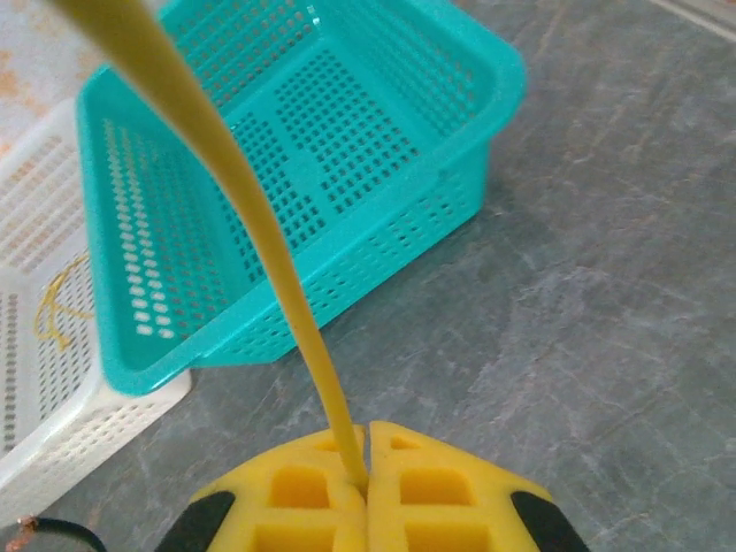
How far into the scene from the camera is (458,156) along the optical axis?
19.4cm

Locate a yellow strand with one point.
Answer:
(276,276)

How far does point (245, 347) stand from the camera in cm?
26.6

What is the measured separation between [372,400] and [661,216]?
19.9 centimetres

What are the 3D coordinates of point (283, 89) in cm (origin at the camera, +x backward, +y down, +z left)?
(-44.8, -18.3, 8.9)

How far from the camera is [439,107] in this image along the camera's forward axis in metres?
0.291

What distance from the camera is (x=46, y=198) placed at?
0.482 m

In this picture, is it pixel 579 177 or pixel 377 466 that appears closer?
pixel 377 466

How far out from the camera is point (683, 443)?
0.205 metres

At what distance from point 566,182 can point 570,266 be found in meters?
0.057

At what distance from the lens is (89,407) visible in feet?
0.823

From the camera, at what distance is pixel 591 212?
0.265 meters

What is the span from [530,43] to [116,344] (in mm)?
346

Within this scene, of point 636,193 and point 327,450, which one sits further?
point 636,193

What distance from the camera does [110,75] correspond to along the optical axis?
41.1cm

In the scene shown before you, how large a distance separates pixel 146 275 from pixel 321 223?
13.1 centimetres

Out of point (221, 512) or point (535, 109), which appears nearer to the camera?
point (221, 512)

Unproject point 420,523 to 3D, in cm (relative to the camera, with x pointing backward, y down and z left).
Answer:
(-5.8, 3.3, -0.6)
